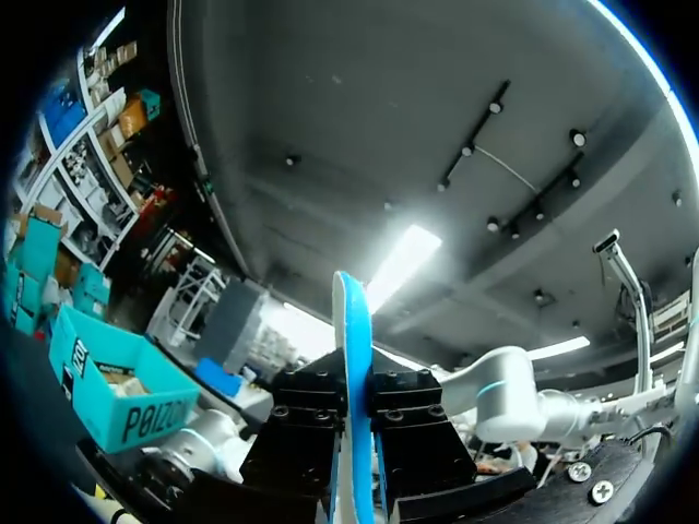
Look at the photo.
Please give distance of the spot at pixel [198, 158] from the spot at pixel [489, 195]. Answer in metres.
3.54 meters
Work out which of the spot at pixel [376, 260] and the spot at pixel [206, 141] is closer to the camera.
The spot at pixel [206, 141]
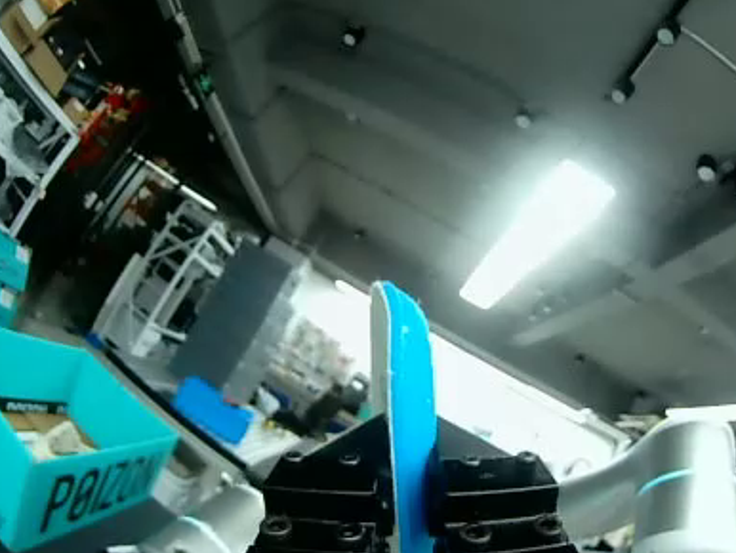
Please give distance of the spot at pixel [357, 235] from the spot at pixel [687, 325]. Answer in metres.
4.04 meters
Work out which of the spot at pixel [687, 325] and the spot at pixel [128, 170] is closer to the camera.
The spot at pixel [687, 325]
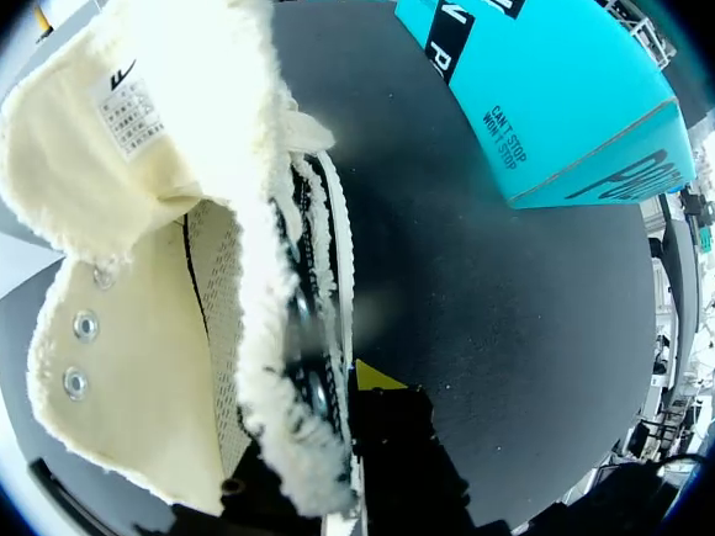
Please give distance of the spot at pixel [473, 223] from the spot at pixel [374, 356]. Answer in metres.
0.11 meters
Work out which of the spot at pixel [374, 356] and the spot at pixel [338, 49] is closer to the camera.
The spot at pixel [374, 356]
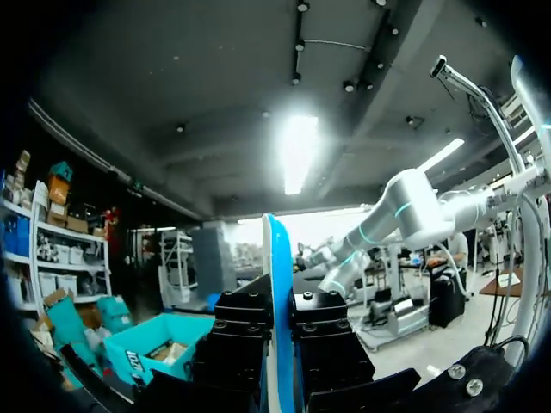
Please give distance of the spot at pixel [176, 74] from the spot at pixel [217, 90]. Answer in metres.
0.66 meters
Work out which of the spot at pixel [217, 90] and the spot at pixel [329, 194] is closer to the camera.
The spot at pixel [217, 90]
